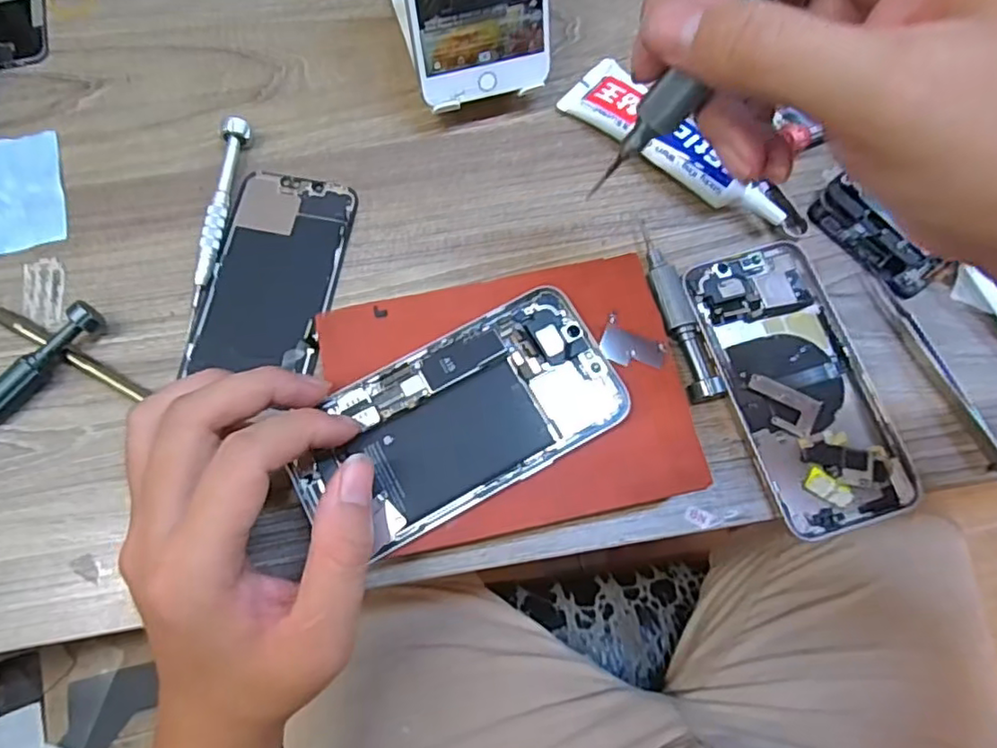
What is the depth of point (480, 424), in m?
0.268
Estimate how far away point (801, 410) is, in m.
0.314
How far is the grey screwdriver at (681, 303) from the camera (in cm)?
32.7
